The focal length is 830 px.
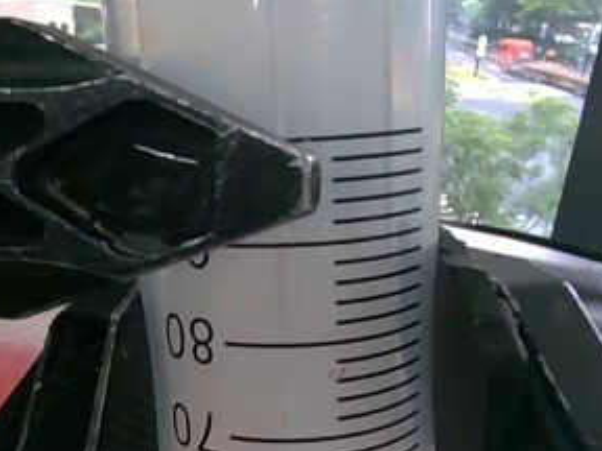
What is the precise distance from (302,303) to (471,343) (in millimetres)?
17

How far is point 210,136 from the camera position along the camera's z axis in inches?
2.95

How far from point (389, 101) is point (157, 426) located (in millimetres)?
45

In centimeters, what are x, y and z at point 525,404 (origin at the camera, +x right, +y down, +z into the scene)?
(1.9, 1.5, 7.3)

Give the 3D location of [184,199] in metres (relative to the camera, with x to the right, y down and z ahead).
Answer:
(-0.011, -0.002, 0.076)

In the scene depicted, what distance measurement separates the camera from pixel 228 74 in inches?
3.23

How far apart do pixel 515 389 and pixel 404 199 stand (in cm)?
2.4

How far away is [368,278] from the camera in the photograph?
0.09 metres

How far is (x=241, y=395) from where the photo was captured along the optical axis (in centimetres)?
8.8

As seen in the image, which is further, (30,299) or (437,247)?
(437,247)

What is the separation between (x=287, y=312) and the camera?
85 mm

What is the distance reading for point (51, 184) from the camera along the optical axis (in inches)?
2.83

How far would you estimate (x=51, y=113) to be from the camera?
7.0 centimetres

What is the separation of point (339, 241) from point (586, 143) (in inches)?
29.14

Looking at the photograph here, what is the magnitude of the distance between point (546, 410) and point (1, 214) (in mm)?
49

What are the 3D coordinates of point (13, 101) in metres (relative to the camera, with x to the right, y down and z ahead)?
(-0.025, -0.011, 0.069)

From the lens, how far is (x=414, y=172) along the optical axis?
0.09 metres

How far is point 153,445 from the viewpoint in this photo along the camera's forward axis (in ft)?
0.30

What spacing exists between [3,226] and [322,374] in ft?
0.12

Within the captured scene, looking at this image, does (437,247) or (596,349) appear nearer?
(596,349)
